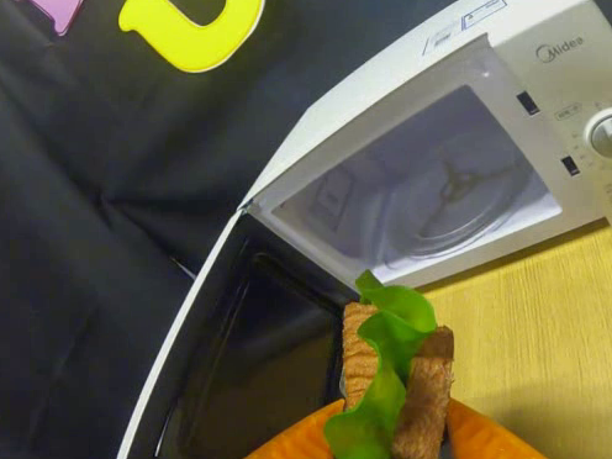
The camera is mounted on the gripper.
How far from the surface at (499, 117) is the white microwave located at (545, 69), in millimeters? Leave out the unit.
71
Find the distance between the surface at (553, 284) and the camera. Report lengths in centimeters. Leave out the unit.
32.0
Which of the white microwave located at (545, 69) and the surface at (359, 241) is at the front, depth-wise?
white microwave located at (545, 69)
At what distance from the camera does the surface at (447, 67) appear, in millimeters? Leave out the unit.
253
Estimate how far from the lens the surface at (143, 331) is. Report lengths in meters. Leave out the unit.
1.164
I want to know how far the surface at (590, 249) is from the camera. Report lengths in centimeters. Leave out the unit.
30.8
